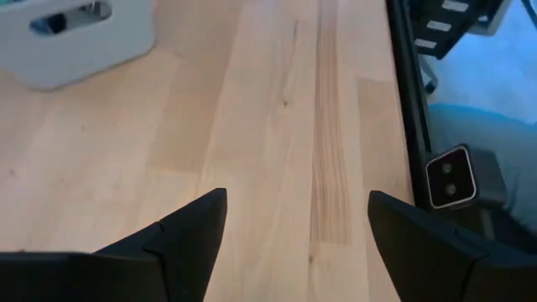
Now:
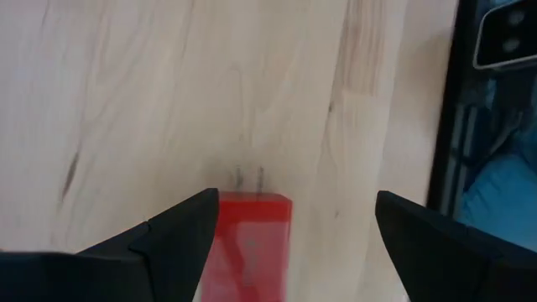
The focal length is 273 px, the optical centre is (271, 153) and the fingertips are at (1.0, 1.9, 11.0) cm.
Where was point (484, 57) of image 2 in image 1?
[436, 199]
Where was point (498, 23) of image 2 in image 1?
[437, 172]
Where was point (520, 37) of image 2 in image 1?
[454, 183]
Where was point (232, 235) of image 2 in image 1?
out of view
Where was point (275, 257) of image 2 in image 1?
out of view
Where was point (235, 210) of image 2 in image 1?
out of view
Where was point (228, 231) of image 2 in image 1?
out of view
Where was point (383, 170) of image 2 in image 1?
out of view
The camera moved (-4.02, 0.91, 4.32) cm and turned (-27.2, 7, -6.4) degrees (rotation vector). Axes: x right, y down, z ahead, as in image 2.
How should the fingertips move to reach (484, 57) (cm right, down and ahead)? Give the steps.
In image 1: (436, 199)
Lens distortion: small
Without the rotation = (436, 199) rotated by (27.2, -7, 6.4) degrees = (397, 84)
Disparity in x = 397 - 484 = -87 px
Pixels from centre = 397 - 271 = 126 px
Depth = (focal length · move right - pixels from centre · move ahead) / disparity = (273 · (-4.02) - 126 · 4.32) / (-87) = (-1097.46 - 544.32) / (-87) = -1641.78 / (-87) = 18.9 cm
Right of the camera ≈ 15.0 cm
Down from the camera ≈ -6.8 cm
From the fingertips = (right, down, depth) - fingertips = (15.0, -6.8, 18.9) - (1.0, 1.9, 11.0) = (14.0, -8.7, 7.9) cm
Between the fingers? no
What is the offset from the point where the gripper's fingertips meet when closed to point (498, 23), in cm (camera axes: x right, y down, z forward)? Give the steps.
In image 1: (437, 172)
Lens distortion: small
Without the rotation = (437, 172) rotated by (27.2, -7, 6.4) degrees = (407, 57)
Disparity in x = 407 - 498 = -91 px
Pixels from centre = 407 - 271 = 136 px
Depth = (focal length · move right - pixels from centre · move ahead) / disparity = (273 · (-4.02) - 136 · 4.32) / (-91) = (-1097.46 - 587.52) / (-91) = -1684.98 / (-91) = 18.5 cm
Right of the camera ≈ 15.7 cm
Down from the camera ≈ -9.0 cm
From the fingertips = (right, down, depth) - fingertips = (15.7, -9.0, 18.5) - (1.0, 1.9, 11.0) = (14.7, -10.9, 7.5) cm
Between the fingers? no
